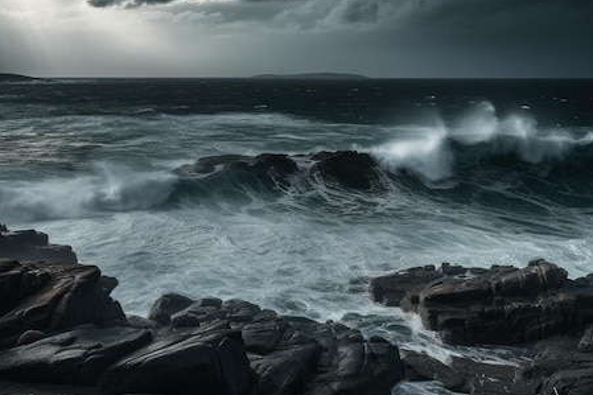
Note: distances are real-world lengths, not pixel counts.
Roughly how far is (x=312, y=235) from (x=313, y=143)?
30934mm

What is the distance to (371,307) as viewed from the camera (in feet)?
68.8

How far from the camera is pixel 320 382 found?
13.8 metres

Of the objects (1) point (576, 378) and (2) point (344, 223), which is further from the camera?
(2) point (344, 223)

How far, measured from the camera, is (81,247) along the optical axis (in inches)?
1034

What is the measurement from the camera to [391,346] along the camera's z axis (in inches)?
632

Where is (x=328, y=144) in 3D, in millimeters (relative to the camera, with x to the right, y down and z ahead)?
(3315, -5618, 59556)

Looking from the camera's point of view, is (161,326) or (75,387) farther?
(161,326)

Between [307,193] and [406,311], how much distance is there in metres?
19.9

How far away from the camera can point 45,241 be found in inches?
889

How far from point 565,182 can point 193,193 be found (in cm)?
3008

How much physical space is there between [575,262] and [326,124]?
2170 inches

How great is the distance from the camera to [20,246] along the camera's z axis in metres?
21.4

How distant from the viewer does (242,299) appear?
68.2ft

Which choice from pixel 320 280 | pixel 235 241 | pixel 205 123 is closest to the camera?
pixel 320 280

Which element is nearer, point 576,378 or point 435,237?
point 576,378

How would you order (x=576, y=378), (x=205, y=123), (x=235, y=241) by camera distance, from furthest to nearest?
(x=205, y=123), (x=235, y=241), (x=576, y=378)

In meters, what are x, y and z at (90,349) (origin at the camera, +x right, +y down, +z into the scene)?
(-4.52, 3.34, 11.93)

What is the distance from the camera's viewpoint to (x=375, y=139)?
6384cm

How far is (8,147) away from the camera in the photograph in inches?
2099

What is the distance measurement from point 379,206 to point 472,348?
2024 cm

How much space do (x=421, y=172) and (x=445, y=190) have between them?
454cm

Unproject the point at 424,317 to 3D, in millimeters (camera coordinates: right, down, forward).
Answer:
(4339, 4097, 19394)
